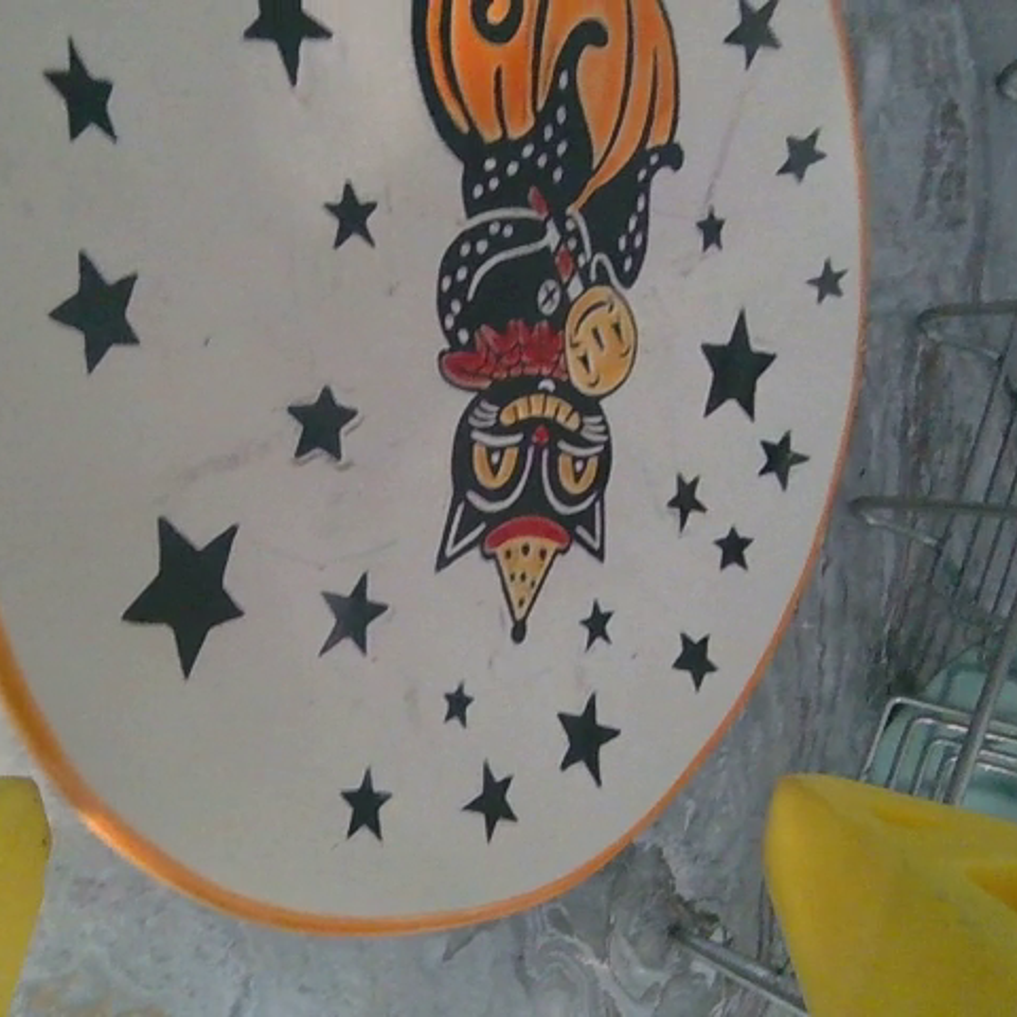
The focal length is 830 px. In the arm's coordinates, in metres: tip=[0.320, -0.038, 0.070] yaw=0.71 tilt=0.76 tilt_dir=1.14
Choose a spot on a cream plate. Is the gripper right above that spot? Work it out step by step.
Cream plate: pixel (386, 359)
Where the gripper would land: (227, 713)
Error right in the image ≈ 0.034 m
Error up in the image ≈ 0.052 m
Image right, in the arm's axes = (cos(yaw), sin(yaw)) = (cos(0.71), sin(0.71)) = (0.758, 0.652)
Image up, in the arm's axes = (-sin(yaw), cos(yaw)) = (-0.652, 0.758)
Move = error right · image right + error up · image up = 0.034 · (0.758, 0.652) + 0.052 · (-0.652, 0.758) = (-0.008, 0.062) m
Goal = tip + move = (0.320, -0.038) + (-0.008, 0.062) = (0.312, 0.024) m
Length of the move = √((-0.008)² + 0.062²) = 0.063 m
Lined up (within 0.02 m)? 0.063 ≥ 0.02, so no
